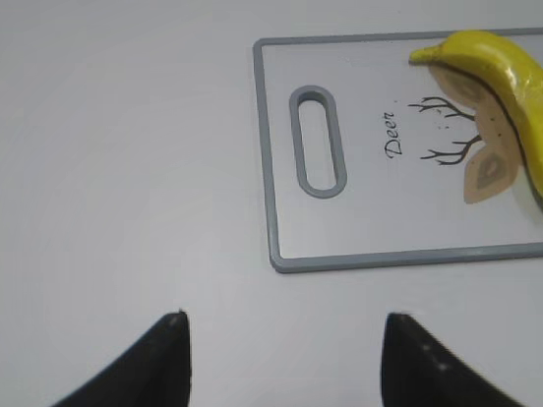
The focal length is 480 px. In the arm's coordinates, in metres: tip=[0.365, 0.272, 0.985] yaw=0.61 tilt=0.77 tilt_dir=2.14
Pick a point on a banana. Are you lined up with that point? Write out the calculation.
Banana: at (482, 54)
Going straight down, the gripper lands at: (266, 401)
Offset right in the image ≈ 0.176 m
Offset up in the image ≈ 0.277 m
Image right, in the arm's axes = (cos(yaw), sin(yaw)) = (cos(0.61), sin(0.61)) = (0.820, 0.573)
Image up, in the arm's axes = (-sin(yaw), cos(yaw)) = (-0.573, 0.820)
Move = offset right × image right + offset up × image up = 0.176 × (0.820, 0.573) + 0.277 × (-0.573, 0.820) = (-0.014, 0.328) m
Target = tip + move = (0.365, 0.272) + (-0.014, 0.328) = (0.351, 0.600) m
Distance to move = √((-0.014)² + 0.328²) = 0.328 m
Lined up (within 0.02 m)? 0.328 ≥ 0.02, so no
